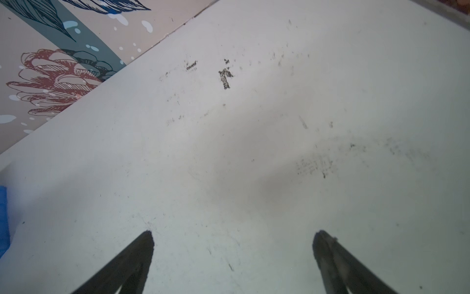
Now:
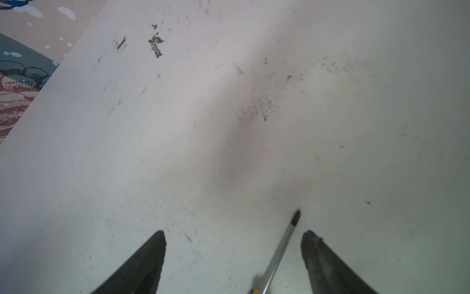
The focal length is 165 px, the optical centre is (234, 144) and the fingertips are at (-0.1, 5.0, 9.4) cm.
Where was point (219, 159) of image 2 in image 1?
[272, 199]
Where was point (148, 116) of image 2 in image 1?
[207, 138]
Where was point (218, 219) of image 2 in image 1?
[264, 257]
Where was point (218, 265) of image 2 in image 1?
out of view
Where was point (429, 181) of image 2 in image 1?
out of view
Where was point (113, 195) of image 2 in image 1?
[158, 201]
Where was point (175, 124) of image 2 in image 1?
[233, 154]
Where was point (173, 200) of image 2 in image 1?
[219, 224]
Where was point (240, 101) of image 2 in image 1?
[301, 152]
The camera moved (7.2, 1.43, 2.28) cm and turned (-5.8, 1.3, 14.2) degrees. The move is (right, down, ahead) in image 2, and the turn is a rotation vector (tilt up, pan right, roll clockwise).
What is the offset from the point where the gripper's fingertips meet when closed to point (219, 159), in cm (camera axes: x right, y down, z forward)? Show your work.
In image 1: (272, 199)
Lens distortion: small
Corrected for the turn = (272, 199) rotated by (5.8, -1.3, -14.2) degrees = (277, 171)
Parallax in x = 277 - 219 = 58 px
Pixels from centre = 277 - 234 = 43 px
Depth = (focal length × move right - pixels from centre × move ahead) / parallax = (165 × 7.2 - 43 × 2.28) / 58 = (1188 - 98.04) / 58 = 1089.96 / 58 = 18.8 cm
Right of the camera = (x - centre x) × depth / focal length = (219 - 234) × 18.8 / 165 = -1.7 cm
Down from the camera = (y - centre y) × depth / focal length = (159 - 144) × 18.8 / 165 = 1.7 cm
Offset = (right, down, depth) - fingertips = (-1.7, 1.7, 18.8) - (-0.1, 5.0, 9.4) = (-1.6, -3.3, 9.4) cm
Is that point where the fingertips would close? no
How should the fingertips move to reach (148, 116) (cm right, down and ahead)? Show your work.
In image 1: (207, 138)
Lens distortion: small
Corrected for the turn = (207, 138) rotated by (5.8, -1.3, -14.2) degrees = (200, 129)
Parallax in x = 200 - 148 = 52 px
Pixels from centre = 200 - 234 = -34 px
Depth = (focal length × move right - pixels from centre × move ahead) / parallax = (165 × 7.2 - (-34) × 2.28) / 52 = (1188 - (-77.52)) / 52 = 1265.52 / 52 = 24.3 cm
Right of the camera ≈ -12.6 cm
Down from the camera ≈ -3.9 cm
Offset = (right, down, depth) - fingertips = (-12.6, -3.9, 24.3) - (-0.1, 5.0, 9.4) = (-12.5, -8.9, 14.9) cm
Is that point where the fingertips would close? no
